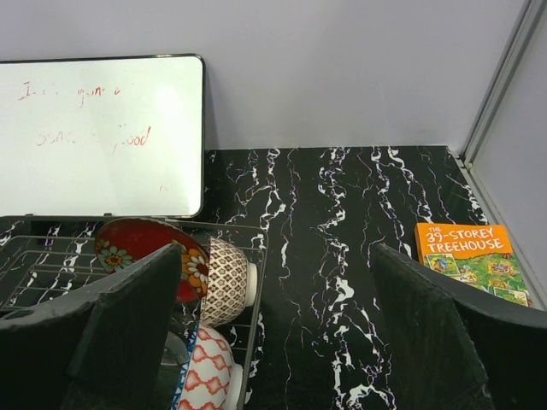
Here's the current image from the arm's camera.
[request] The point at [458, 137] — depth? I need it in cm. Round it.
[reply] Approximately 71 centimeters
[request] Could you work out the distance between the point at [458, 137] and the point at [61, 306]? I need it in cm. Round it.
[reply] Approximately 79 centimeters
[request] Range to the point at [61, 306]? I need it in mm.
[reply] Approximately 81 millimeters
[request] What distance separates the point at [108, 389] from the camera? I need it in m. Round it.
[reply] Approximately 0.09 meters
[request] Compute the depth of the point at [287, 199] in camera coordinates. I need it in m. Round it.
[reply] Approximately 0.63 meters
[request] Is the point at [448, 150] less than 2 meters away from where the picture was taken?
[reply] Yes
